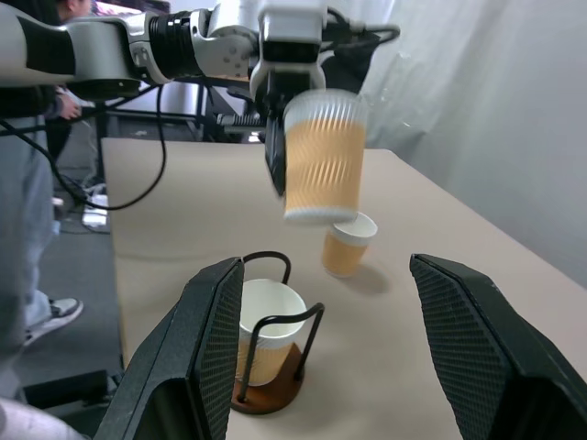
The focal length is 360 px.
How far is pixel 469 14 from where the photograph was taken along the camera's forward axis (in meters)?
0.96

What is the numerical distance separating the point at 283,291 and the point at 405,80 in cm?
101.4

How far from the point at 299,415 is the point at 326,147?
25.7 cm

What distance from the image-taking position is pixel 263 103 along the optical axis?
0.29 meters

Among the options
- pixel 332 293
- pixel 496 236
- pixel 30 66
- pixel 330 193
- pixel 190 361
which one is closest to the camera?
pixel 190 361

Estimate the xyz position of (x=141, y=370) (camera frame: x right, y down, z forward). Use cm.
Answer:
(-2.6, 2.6, 6.3)

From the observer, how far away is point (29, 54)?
30.6 centimetres

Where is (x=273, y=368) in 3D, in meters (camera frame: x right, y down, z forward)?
(-0.014, 0.135, 0.333)

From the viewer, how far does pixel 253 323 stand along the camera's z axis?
12.29 inches

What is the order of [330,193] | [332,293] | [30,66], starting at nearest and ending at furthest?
[330,193] → [30,66] → [332,293]

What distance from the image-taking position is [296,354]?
0.39 m

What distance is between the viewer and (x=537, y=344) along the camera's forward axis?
6.4 cm

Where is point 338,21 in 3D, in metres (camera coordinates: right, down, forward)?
(0.040, -0.160, 0.288)

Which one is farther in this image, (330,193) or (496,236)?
(496,236)

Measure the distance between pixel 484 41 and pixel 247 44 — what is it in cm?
89.4

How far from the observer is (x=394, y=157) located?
100.4 centimetres

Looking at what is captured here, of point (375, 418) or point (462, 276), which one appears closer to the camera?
point (462, 276)

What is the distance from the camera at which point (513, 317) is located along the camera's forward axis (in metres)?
0.07

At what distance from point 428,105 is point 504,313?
1156mm

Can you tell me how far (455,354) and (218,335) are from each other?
0.05 metres

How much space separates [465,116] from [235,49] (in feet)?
2.91

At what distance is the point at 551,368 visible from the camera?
60mm

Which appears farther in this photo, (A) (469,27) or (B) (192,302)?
(A) (469,27)
